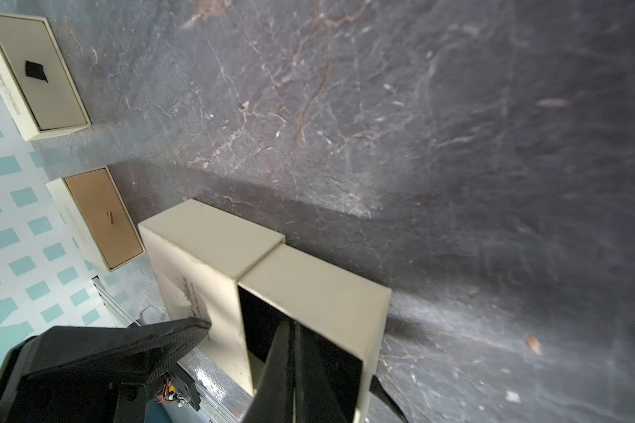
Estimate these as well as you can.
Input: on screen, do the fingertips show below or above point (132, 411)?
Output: above
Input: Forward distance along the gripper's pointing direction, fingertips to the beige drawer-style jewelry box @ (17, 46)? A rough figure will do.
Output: 6 in
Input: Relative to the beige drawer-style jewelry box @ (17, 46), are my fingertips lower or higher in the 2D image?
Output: lower
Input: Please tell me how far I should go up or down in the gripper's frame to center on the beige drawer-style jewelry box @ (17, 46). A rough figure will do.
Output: up: 4 in
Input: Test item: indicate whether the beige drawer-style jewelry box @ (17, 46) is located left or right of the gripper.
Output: left
